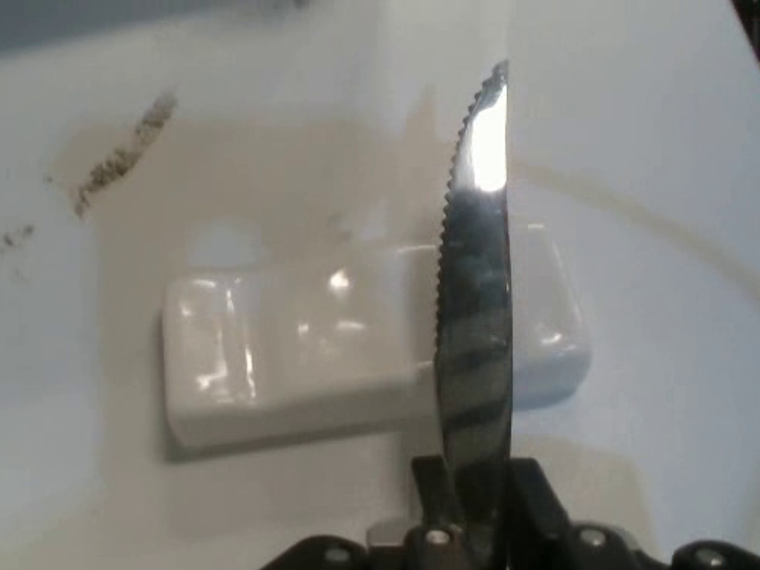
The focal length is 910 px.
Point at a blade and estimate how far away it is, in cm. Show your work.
Position in the image: (478, 300)
Endpoints: (437, 285), (510, 287)
Span in the image = sqrt((510 - 437)**2 + (287 - 285)**2) = 73 px
Actual span ~ 1.4 cm
Depth = focal length * actual span / span in the image = 910 * 1.4 / 73 = 17.5 cm
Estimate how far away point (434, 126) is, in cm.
27.1
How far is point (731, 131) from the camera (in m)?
0.267
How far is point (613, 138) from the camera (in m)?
0.268
